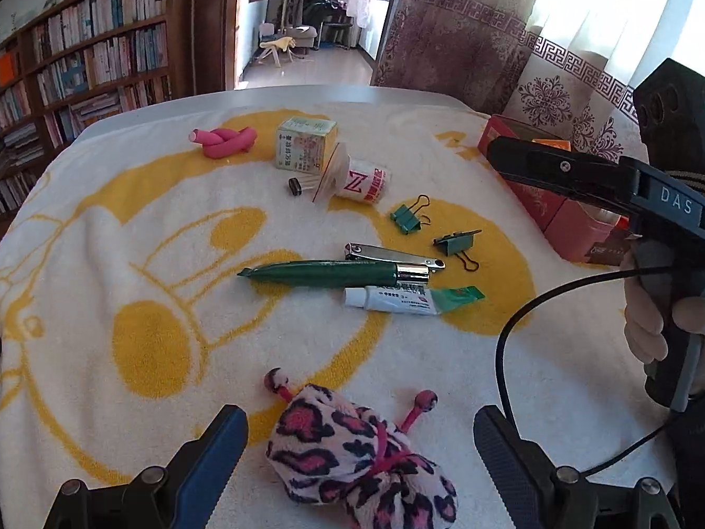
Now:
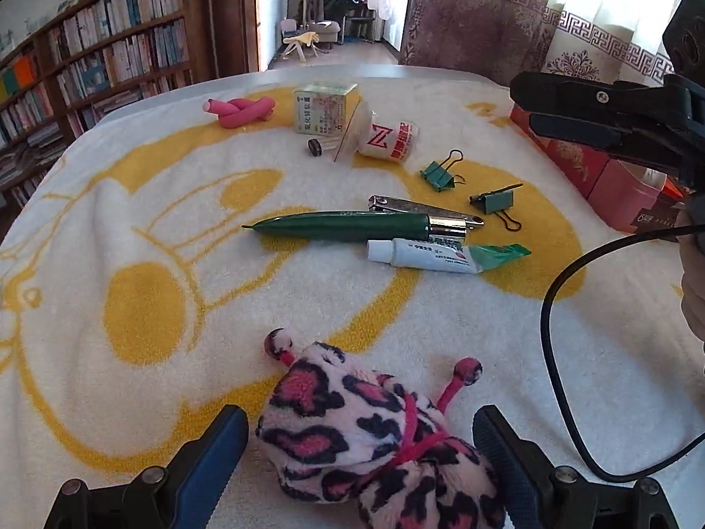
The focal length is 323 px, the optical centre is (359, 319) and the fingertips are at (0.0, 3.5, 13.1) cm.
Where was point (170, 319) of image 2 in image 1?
[177, 356]
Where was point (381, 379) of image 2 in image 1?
[359, 412]
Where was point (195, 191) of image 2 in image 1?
[186, 228]
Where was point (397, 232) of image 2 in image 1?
[369, 280]
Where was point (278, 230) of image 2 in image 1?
[268, 278]
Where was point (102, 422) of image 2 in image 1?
[122, 449]
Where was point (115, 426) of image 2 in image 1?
[135, 452]
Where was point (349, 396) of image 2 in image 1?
[337, 427]
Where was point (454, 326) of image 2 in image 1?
[416, 362]
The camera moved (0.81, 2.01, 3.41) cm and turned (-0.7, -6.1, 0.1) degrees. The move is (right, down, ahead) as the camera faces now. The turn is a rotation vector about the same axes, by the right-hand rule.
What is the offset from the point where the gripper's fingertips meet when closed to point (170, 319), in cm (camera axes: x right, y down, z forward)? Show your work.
Match in image 1: (177, 356)
Lens distortion: noticeable, but triangulation still works here
With the camera's turn undone = (177, 356) rotated by (0.7, 6.1, -0.1) degrees = (220, 350)
Parallax in x = 220 - 170 = 50 px
Pixels from centre = 220 - 359 = -139 px
Depth = (focal length · move right - pixels from centre · move ahead) / parallax = (323 · 0.81 - (-139) · 3.41) / 50 = (261.63 - (-473.99)) / 50 = 735.62 / 50 = 14.7 cm
Right of the camera ≈ -9.8 cm
Down from the camera ≈ 0.0 cm
Offset = (right, down, depth) - fingertips = (-9.8, 0.0, 14.7) - (0.0, 3.5, 13.1) = (-9.8, -3.5, 1.6) cm
If I closed now, would that point be between the fingertips? no
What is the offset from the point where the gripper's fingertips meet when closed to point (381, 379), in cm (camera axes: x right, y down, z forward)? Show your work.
Match in image 1: (359, 412)
Lens distortion: too large to triangulate
Estimated depth ≈ 11.3 cm
Right of the camera = (x - centre x) · depth / focal length = (381 - 359) · 11.3 / 323 = 0.8 cm
Down from the camera = (y - centre y) · depth / focal length = (379 - 319) · 11.3 / 323 = 2.1 cm
Offset = (right, down, depth) - fingertips = (0.8, 2.1, 11.3) - (0.0, 3.5, 13.1) = (0.8, -1.4, -1.8) cm
If I closed now, would that point be between the fingertips? maybe
